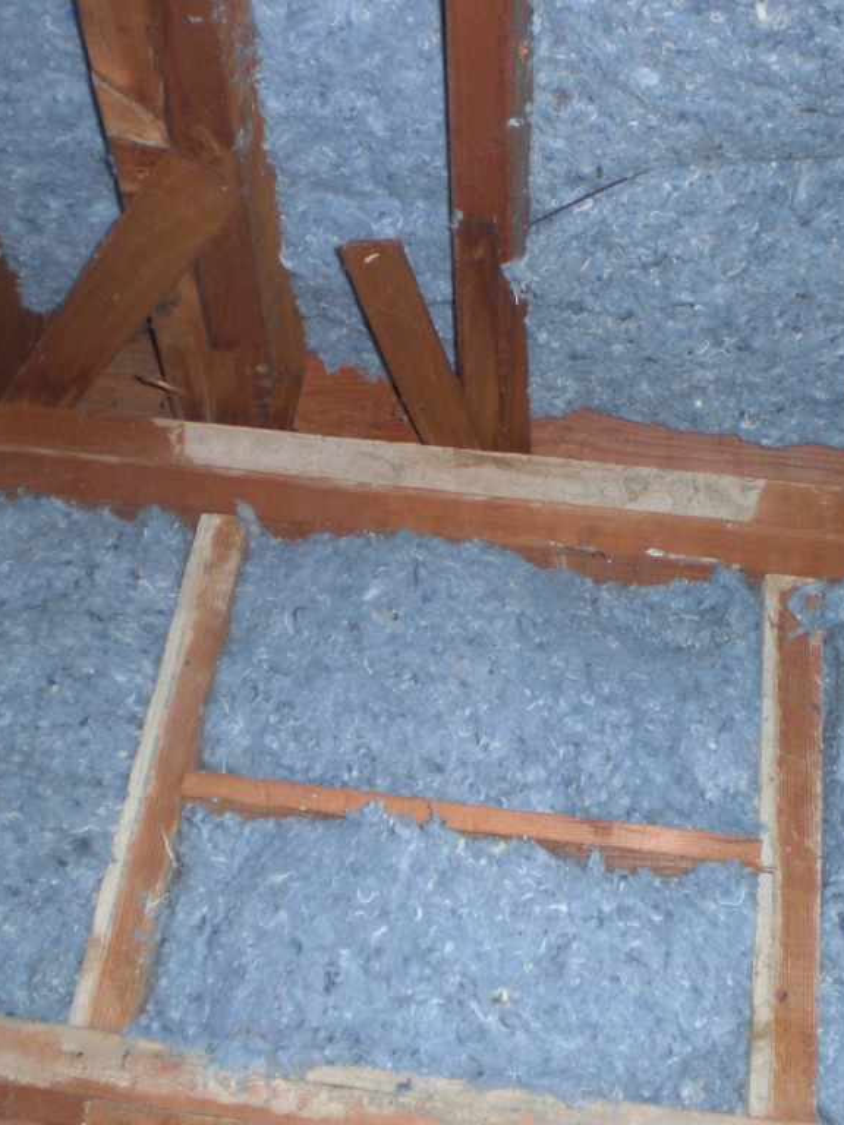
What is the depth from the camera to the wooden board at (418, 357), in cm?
115.5
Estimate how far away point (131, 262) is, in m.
1.135
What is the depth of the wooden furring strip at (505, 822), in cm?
107.4
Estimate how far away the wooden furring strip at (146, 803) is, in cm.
111.0
